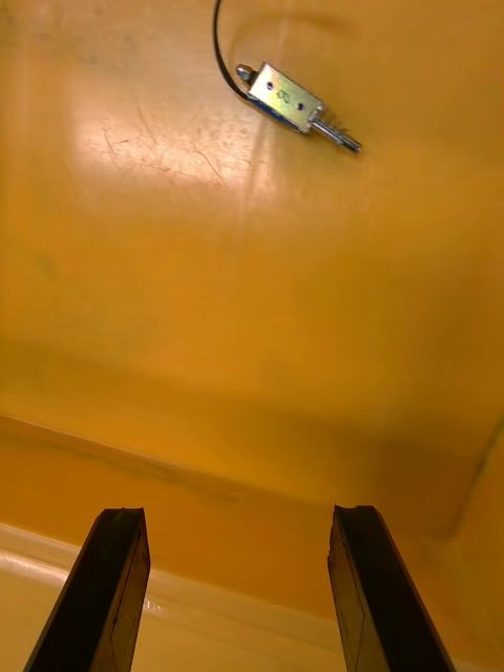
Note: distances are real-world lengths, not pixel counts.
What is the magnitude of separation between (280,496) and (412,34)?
23.2 cm

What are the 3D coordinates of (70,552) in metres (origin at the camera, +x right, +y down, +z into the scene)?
(-0.077, 0.102, 0.184)

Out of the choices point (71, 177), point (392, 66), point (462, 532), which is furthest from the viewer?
point (462, 532)

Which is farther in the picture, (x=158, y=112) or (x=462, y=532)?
(x=462, y=532)

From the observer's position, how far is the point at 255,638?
0.183 m

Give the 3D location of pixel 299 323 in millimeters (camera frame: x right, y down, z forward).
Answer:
(29, -1, 207)

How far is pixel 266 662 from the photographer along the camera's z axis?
186mm

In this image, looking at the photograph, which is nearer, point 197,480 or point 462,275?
point 462,275

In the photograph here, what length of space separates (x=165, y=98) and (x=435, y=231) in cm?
13.7

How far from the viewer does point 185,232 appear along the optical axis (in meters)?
0.202

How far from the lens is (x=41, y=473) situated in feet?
0.714

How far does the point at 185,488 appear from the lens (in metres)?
0.230

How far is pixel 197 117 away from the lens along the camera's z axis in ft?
0.611

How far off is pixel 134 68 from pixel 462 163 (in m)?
0.151

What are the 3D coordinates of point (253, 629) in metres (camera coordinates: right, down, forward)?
(0.005, 0.135, 0.181)

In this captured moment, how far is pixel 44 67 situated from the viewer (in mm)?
189

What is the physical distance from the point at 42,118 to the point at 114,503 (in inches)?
7.60

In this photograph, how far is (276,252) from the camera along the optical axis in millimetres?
199

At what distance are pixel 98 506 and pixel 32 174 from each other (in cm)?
16.9

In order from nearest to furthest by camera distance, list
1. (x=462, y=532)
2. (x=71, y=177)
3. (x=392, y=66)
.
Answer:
(x=392, y=66) < (x=71, y=177) < (x=462, y=532)

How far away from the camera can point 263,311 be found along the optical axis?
20.8 centimetres

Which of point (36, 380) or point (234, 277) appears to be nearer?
point (234, 277)

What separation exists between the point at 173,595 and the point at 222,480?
0.066 metres
